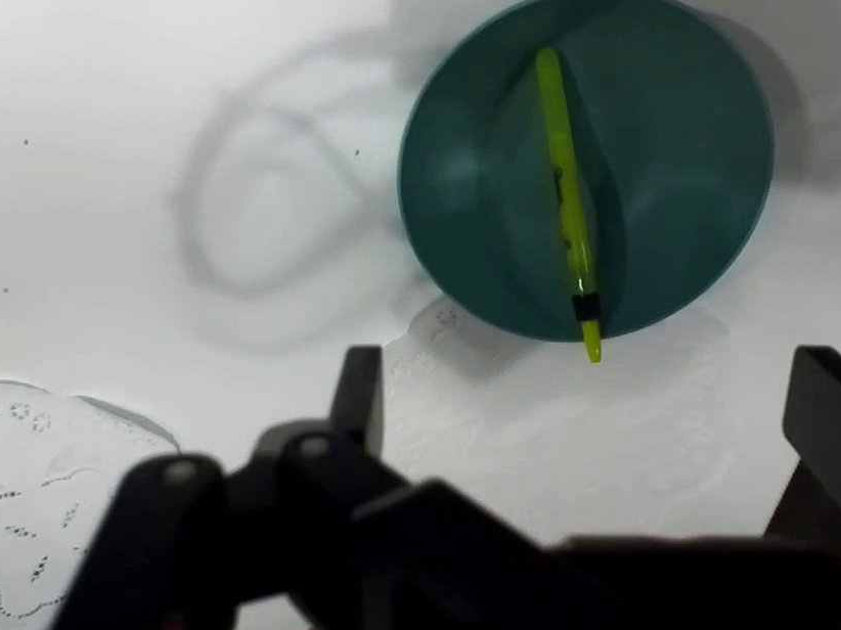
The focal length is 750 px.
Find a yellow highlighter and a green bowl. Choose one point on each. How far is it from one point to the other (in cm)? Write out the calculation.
Yellow highlighter: at (546, 57), depth ≈ 37.6 cm
Green bowl: at (665, 93), depth ≈ 38.2 cm
Offset in the image plane ≈ 6.3 cm
Depth offset = 38.2 - 37.6 = 0.6 cm
Total distance = √(offset in the image plane² + depth offset²) = √(6.3² + 0.6²) = 6.3 cm
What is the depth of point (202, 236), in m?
0.420
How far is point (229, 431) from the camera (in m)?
0.483
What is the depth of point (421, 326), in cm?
45.2
